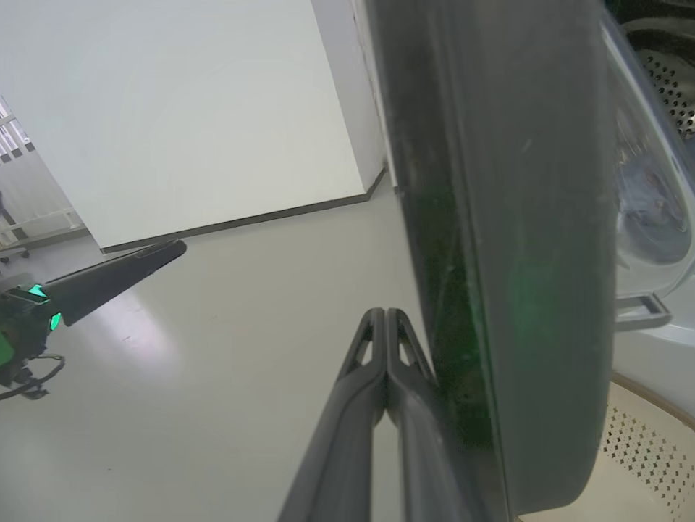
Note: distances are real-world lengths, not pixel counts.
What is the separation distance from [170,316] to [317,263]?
523 mm

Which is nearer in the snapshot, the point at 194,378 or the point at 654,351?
the point at 654,351

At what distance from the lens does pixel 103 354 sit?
1.126m

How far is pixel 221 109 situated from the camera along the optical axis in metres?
1.643

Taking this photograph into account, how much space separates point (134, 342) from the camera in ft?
3.719

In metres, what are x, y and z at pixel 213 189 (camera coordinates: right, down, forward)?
(-0.679, -0.358, 1.836)

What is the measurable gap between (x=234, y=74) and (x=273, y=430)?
147.8 cm

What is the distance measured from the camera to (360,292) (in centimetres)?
100.1

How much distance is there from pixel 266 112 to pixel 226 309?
0.935 m

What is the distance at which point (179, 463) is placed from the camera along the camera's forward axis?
0.664 m

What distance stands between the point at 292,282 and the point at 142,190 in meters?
1.208

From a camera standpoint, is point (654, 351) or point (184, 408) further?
point (184, 408)

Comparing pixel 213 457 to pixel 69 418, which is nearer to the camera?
pixel 213 457

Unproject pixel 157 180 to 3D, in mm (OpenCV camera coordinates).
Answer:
(-980, -411, 1880)

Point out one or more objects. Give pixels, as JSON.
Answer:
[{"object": "grey latch hook", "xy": [640, 311]}]

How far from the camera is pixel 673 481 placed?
1.160ft

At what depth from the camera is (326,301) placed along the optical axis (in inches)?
39.89

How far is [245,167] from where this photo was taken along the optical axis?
68.38 inches
